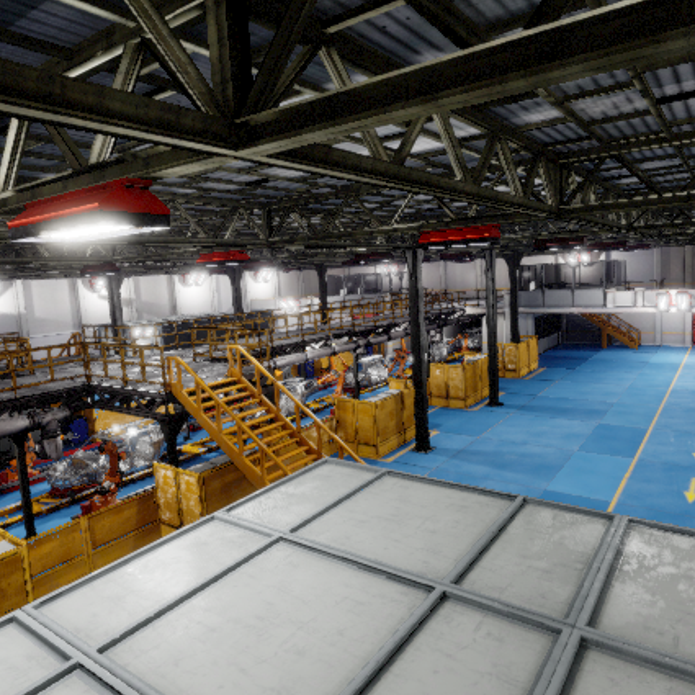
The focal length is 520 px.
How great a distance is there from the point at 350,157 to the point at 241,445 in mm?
10316

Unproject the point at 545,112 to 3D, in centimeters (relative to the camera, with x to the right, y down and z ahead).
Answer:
(265, -314, 669)

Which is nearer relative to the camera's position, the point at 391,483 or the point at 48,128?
the point at 48,128

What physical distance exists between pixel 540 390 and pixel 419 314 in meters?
13.1

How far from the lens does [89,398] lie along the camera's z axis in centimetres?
1727

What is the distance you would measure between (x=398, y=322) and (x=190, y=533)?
2633cm

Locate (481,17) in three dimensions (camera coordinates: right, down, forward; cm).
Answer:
(109, -268, 408)

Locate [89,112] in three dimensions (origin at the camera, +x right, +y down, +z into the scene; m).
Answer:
(-1.31, -1.21, 2.75)

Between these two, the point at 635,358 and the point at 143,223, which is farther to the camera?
the point at 635,358

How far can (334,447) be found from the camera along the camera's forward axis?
21.6m

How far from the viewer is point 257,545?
5467 mm

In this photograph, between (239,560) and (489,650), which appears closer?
(489,650)

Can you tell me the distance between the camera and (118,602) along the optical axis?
4707mm

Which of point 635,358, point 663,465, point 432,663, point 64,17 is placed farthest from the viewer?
point 635,358

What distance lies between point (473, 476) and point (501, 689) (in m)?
15.2

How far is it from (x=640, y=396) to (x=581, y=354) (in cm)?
1397

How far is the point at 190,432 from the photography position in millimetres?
26085

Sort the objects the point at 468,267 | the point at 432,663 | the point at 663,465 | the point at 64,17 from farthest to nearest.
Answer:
1. the point at 468,267
2. the point at 663,465
3. the point at 64,17
4. the point at 432,663

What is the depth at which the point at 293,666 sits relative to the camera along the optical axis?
3748 millimetres

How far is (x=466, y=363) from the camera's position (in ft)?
92.9

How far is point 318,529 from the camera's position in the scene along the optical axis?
224 inches

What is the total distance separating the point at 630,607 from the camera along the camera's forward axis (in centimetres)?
398

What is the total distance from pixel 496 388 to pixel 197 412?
55.6 feet
